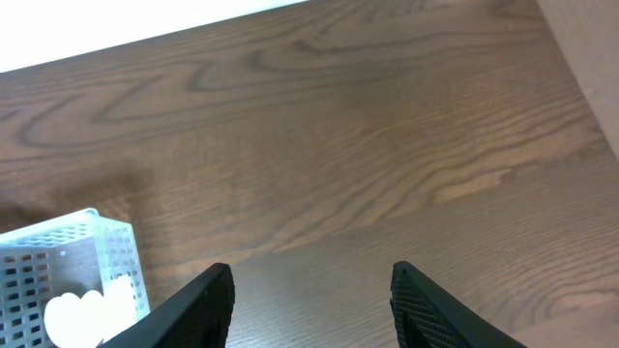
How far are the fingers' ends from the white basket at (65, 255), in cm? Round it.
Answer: 44
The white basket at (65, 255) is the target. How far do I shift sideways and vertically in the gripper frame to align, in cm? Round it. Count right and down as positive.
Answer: -31, 19
